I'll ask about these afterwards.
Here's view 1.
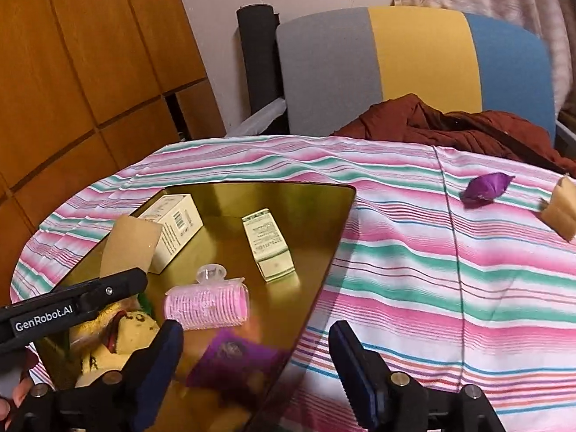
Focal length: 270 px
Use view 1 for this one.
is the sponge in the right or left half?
Left
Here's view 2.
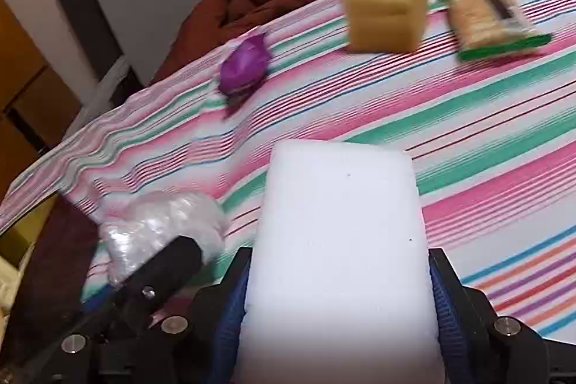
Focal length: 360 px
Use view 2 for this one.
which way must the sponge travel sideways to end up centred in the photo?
Left
